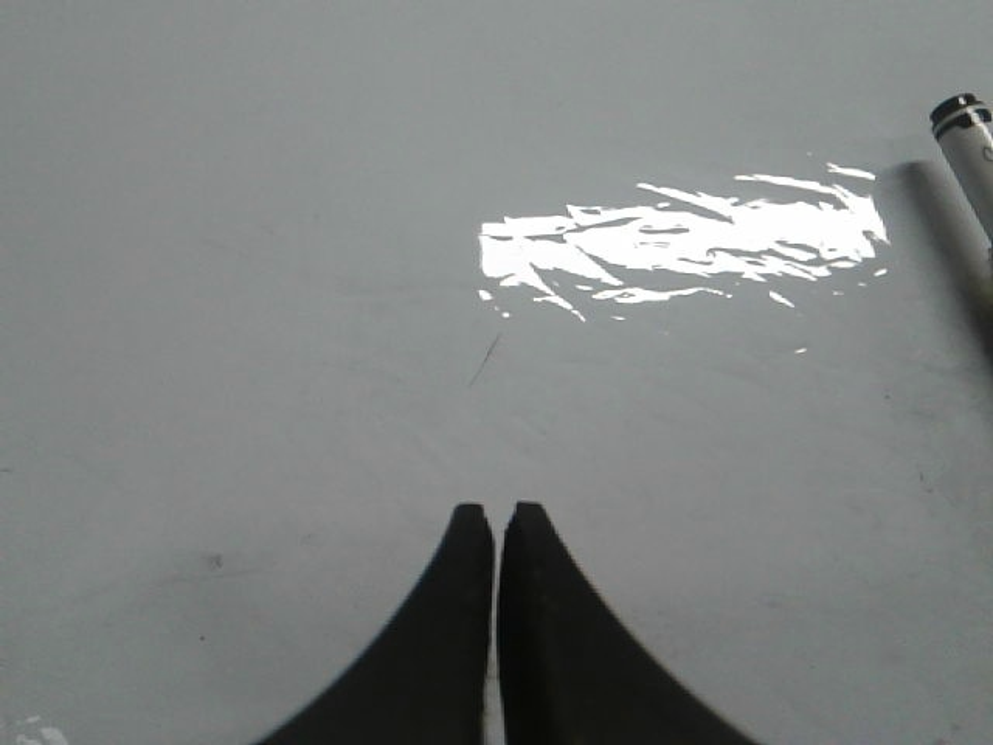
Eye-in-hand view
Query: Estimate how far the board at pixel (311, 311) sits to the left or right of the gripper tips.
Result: left by 5.0 centimeters
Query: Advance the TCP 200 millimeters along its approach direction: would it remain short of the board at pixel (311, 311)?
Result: no
